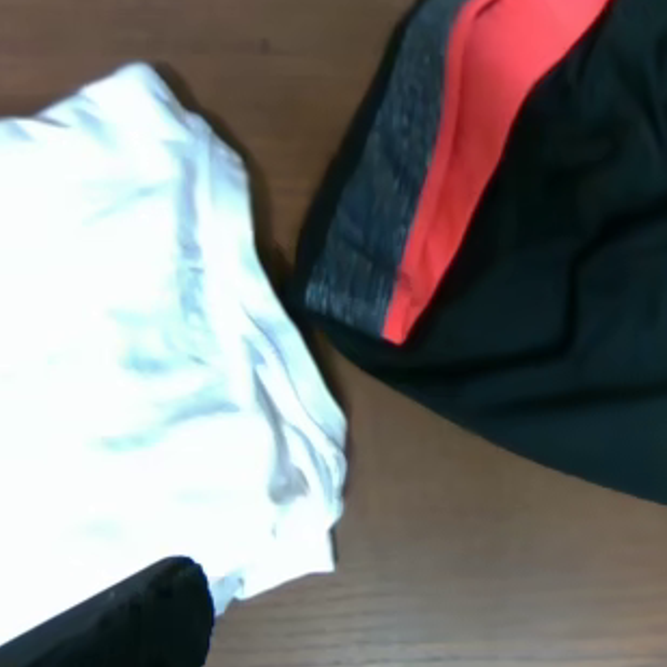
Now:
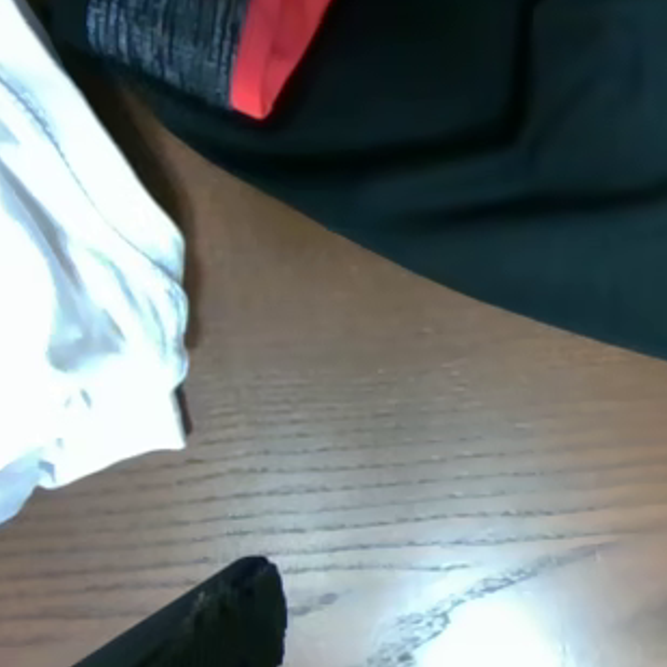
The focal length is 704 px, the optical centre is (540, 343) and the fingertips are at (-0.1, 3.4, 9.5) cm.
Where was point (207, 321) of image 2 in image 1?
[355, 481]
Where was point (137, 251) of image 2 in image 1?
[320, 430]
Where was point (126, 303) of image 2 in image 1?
[311, 463]
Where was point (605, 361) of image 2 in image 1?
[639, 514]
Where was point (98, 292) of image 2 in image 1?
[295, 455]
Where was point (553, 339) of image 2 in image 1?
[600, 496]
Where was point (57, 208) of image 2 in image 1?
[280, 402]
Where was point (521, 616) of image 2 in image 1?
out of view
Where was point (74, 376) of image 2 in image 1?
[279, 508]
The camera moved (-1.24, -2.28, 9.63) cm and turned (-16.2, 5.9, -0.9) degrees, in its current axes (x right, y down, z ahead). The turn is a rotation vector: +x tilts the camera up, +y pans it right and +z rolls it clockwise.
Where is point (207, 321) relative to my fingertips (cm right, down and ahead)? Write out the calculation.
In image 1: (355, 481)
Lens distortion: small
Without the rotation = (355, 481) rotated by (16.2, -5.9, 0.9) degrees = (277, 278)
Disparity in x = 277 − 207 = 70 px
Pixels from centre = 277 − 540 = -263 px
Depth = (focal length × move right − pixels from centre × move ahead) / disparity = (704 × (-1.24) − (-263) × 9.63) / 70 = (-872.96 − (-2532.69)) / 70 = 1659.73 / 70 = 23.7 cm
Right of the camera = (x − centre x) × depth / focal length = (207 − 540) × 23.7 / 704 = -11.2 cm
Down from the camera = (y − centre y) × depth / focal length = (321 − 343) × 23.7 / 704 = -0.7 cm
From the fingertips = (right, down, depth) − fingertips = (-11.2, -0.7, 23.7) − (-0.1, 3.4, 9.5) = (-11.1, -4.1, 14.2) cm
Between the fingers? no
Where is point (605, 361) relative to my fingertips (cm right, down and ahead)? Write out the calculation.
In image 1: (639, 514)
Lens distortion: small
Without the rotation = (639, 514) rotated by (16.2, -5.9, 0.9) degrees = (563, 312)
Disparity in y = 312 − 361 = -49 px
Pixels from centre = 312 − 343 = -31 px
Depth = (focal length × move down − pixels from centre × move ahead) / disparity = (704 × (-2.28) − (-31) × 9.63) / (-49) = (-1605.12 − (-298.53)) / (-49) = -1306.59 / (-49) = 26.7 cm
Right of the camera = (x − centre x) × depth / focal length = (605 − 540) × 26.7 / 704 = 2.5 cm
Down from the camera = (y − centre y) × depth / focal length = (361 − 343) × 26.7 / 704 = 0.7 cm
From the fingertips = (right, down, depth) − fingertips = (2.5, 0.7, 26.7) − (-0.1, 3.4, 9.5) = (2.6, -2.7, 17.2) cm
Between the fingers? no
